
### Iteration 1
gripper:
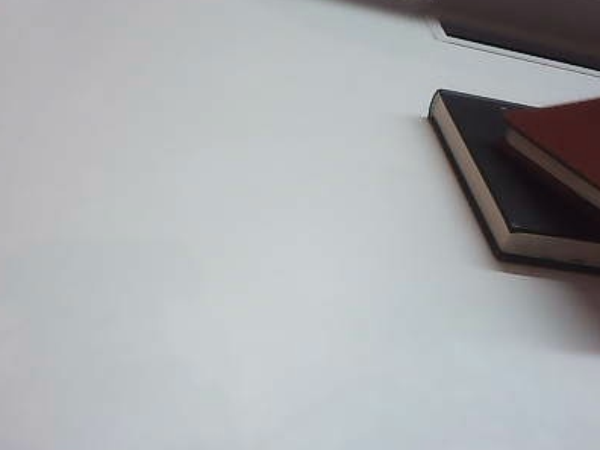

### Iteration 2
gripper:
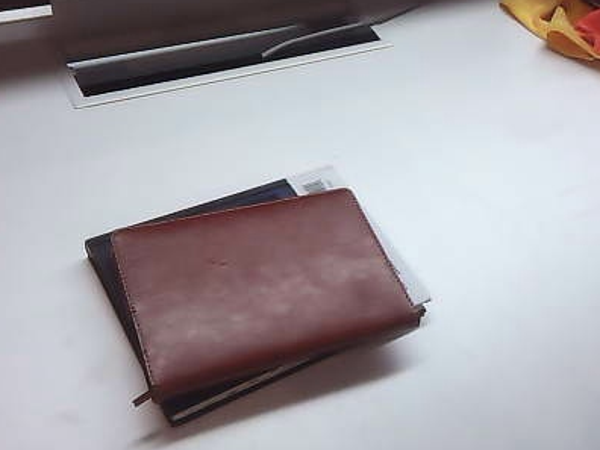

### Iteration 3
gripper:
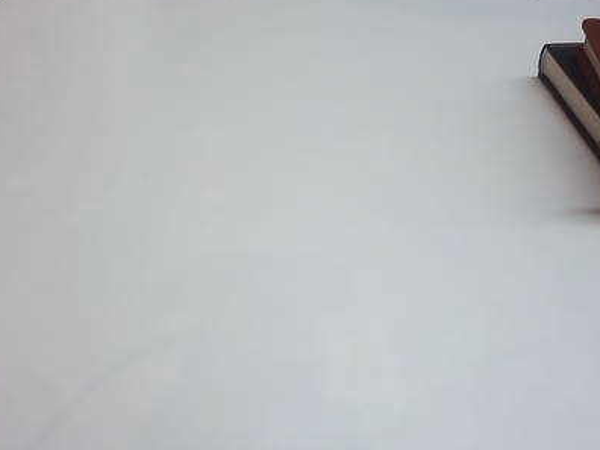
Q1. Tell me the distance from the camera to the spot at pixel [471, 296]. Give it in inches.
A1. 12.2

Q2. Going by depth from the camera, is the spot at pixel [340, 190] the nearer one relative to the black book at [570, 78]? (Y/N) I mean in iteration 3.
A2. Y.

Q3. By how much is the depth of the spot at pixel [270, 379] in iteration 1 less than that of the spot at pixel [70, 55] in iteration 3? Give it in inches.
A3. 10.0

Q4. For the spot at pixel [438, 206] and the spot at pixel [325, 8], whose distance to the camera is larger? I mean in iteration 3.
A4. spot at pixel [325, 8]

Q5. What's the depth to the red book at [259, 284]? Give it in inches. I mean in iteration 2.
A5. 21.7

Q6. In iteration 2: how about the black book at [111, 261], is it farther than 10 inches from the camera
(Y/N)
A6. Y.

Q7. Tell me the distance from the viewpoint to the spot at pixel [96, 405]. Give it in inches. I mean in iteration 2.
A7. 20.2

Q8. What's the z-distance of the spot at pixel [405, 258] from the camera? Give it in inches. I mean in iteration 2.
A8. 25.8

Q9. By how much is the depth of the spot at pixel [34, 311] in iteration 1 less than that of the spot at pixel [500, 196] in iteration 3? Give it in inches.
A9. 3.8

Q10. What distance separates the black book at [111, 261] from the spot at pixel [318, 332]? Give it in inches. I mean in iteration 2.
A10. 7.2

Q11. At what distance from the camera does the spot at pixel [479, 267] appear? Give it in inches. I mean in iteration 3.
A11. 12.9

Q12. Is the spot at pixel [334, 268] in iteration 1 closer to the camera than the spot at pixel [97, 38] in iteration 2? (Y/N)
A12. Y.

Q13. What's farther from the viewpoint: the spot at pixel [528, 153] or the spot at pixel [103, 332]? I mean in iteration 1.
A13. spot at pixel [528, 153]

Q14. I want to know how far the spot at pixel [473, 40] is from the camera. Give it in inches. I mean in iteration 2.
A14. 36.1

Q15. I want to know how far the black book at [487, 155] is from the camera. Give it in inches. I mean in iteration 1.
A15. 17.6

